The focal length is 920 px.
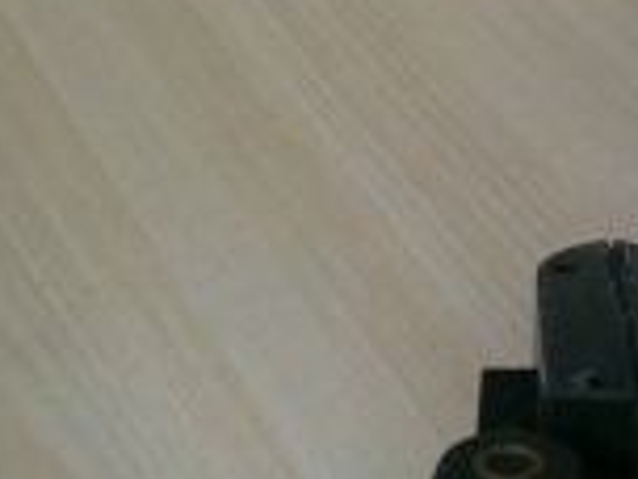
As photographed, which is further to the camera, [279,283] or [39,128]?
[39,128]

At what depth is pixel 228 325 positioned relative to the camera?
152 mm

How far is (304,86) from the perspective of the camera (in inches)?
6.45

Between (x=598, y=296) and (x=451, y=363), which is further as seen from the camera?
(x=451, y=363)

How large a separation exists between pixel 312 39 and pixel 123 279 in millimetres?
52

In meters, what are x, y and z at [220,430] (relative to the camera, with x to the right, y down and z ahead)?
(-0.014, 0.029, 0.146)

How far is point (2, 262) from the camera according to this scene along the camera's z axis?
0.569ft

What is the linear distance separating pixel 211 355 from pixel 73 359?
2.5 cm

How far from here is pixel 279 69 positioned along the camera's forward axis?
0.17 m

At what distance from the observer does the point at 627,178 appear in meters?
0.14

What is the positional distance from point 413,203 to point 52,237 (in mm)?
65

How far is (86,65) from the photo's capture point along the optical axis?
0.18 metres

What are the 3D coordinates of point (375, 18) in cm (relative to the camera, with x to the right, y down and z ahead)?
(1.0, -3.9, 16.4)

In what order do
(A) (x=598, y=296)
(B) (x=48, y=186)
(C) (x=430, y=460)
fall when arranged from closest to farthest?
(A) (x=598, y=296) → (C) (x=430, y=460) → (B) (x=48, y=186)

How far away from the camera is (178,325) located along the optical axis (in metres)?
0.15

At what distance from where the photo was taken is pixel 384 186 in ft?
0.49

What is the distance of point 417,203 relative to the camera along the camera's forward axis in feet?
0.48

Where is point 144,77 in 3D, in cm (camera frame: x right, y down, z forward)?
(-3.1, -2.9, 17.8)

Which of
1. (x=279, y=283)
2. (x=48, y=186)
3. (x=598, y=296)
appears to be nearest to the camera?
(x=598, y=296)

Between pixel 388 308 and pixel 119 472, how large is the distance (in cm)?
4.8

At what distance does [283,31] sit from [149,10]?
2.9 cm

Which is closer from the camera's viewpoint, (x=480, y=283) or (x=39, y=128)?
(x=480, y=283)
